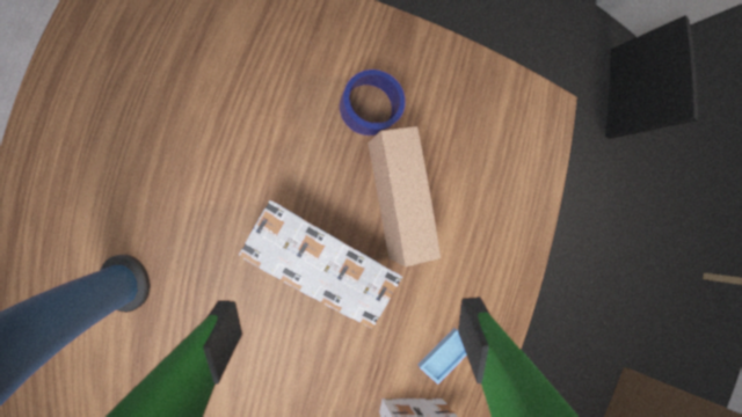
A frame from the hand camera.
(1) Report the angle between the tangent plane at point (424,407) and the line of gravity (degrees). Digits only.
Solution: 0
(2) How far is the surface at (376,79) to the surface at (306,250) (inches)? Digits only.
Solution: 11
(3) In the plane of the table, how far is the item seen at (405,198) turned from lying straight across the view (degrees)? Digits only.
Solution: 79
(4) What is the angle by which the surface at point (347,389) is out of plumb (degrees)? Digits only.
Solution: 90
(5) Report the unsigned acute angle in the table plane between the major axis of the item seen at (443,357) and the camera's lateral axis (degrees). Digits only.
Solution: 43
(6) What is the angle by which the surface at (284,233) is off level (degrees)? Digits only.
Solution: 0
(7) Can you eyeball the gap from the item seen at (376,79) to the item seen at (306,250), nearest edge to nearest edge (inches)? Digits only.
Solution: 6
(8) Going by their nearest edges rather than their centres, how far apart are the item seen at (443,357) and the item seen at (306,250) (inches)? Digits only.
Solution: 5
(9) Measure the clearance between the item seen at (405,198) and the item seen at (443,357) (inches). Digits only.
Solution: 6
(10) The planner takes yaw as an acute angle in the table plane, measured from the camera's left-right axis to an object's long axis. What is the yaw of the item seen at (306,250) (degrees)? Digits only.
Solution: 31
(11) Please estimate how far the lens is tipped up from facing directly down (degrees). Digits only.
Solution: 12
